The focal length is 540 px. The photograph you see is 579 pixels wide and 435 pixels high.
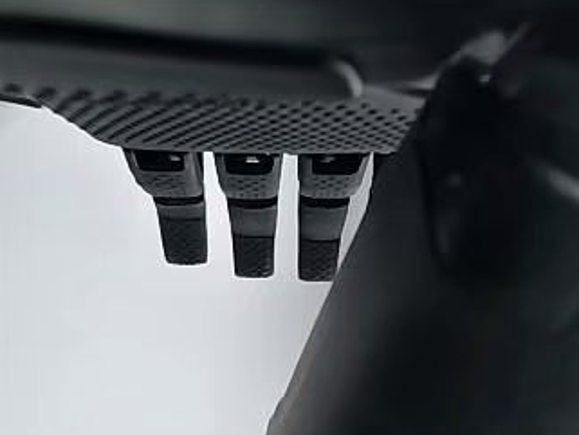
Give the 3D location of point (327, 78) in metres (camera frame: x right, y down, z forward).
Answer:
(0.004, -0.013, 0.056)

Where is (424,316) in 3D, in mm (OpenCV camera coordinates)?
(13, 9, 50)

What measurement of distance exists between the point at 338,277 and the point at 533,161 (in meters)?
0.023

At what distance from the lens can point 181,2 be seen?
1.88 inches

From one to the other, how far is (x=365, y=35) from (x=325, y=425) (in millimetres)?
38

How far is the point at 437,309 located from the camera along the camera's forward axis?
49 mm

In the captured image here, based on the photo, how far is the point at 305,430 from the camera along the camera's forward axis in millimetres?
57

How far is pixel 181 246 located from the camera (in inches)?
6.81

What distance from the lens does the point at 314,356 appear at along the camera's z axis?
0.194ft

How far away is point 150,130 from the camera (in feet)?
0.283

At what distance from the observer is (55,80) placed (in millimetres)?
60

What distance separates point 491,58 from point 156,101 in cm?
4.1

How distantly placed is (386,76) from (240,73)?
14mm

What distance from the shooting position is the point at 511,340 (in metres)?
0.048

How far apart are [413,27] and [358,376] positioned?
32mm

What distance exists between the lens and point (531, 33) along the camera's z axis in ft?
0.160

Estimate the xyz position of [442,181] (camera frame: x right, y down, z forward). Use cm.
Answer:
(1.4, -0.3, 5.0)
